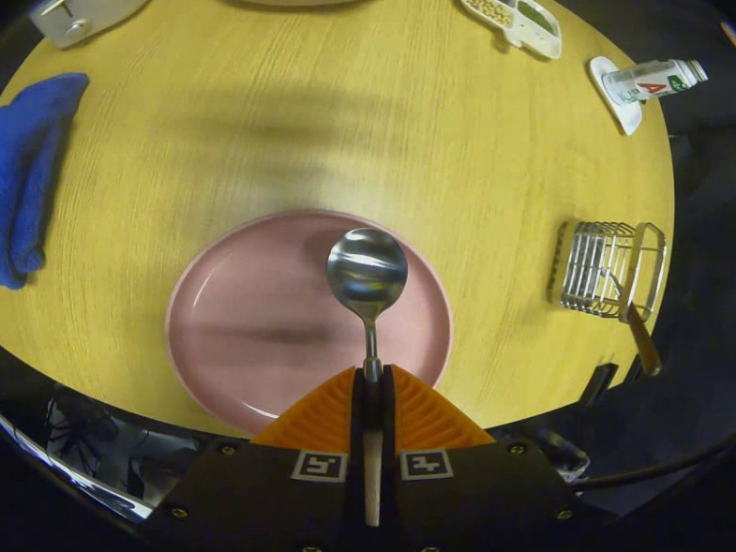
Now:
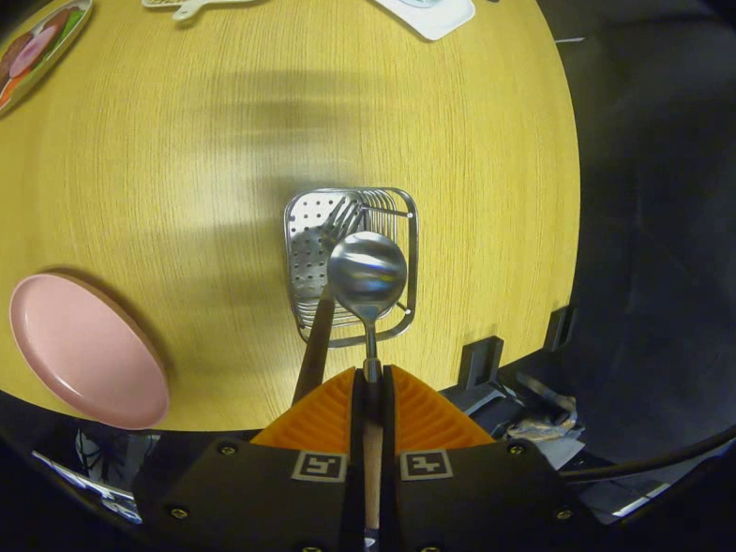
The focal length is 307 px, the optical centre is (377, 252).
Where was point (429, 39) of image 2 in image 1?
[625, 133]
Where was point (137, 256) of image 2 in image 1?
[451, 228]
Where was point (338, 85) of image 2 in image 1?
[593, 150]
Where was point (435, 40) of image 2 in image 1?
[627, 135]
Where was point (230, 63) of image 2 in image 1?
[540, 100]
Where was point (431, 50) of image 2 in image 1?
[624, 141]
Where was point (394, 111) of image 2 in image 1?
[612, 180]
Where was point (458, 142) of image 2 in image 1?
[631, 212]
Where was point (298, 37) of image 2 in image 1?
[573, 102]
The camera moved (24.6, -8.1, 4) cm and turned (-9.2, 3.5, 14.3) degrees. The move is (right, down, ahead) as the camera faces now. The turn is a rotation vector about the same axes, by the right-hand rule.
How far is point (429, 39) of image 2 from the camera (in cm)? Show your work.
In image 1: (625, 133)
Lens distortion: too large to triangulate
Depth ≈ 26.6 cm
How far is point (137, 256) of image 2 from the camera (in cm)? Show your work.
In image 1: (451, 228)
Lens distortion: too large to triangulate
Depth ≈ 21.1 cm
